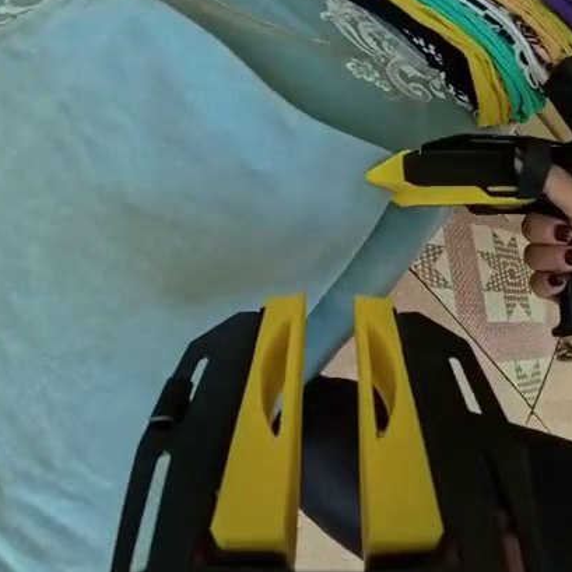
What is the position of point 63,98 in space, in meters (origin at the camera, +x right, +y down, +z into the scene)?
(-0.196, -0.164, 0.295)

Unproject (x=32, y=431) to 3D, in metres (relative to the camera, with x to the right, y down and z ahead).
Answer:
(-0.149, 0.081, 0.192)

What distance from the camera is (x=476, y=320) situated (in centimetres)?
106.8

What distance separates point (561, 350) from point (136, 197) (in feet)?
4.800

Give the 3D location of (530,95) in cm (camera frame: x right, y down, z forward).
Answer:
(28.6, -23.4, 38.3)

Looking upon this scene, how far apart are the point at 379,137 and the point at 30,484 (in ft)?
1.321

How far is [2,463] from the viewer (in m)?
0.179

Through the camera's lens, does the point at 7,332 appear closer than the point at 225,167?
Yes

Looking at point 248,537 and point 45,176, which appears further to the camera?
point 45,176

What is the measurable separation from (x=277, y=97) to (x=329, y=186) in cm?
9.1

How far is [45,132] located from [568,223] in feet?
1.277

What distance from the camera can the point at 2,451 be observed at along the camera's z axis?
7.17 inches

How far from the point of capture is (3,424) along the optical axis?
7.43 inches

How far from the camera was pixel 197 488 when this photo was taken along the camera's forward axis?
0.068 meters

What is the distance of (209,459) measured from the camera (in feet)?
0.242

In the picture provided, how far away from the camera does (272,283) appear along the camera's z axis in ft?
0.887

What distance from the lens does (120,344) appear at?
0.230 meters

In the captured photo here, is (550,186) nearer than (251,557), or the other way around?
(251,557)

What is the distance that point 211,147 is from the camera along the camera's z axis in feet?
1.029

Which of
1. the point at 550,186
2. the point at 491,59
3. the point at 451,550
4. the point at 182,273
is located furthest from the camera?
the point at 491,59

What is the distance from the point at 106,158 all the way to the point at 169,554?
0.984 feet

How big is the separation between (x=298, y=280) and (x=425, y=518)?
22.3 centimetres

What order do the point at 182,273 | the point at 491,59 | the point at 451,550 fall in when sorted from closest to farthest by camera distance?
the point at 451,550 → the point at 182,273 → the point at 491,59
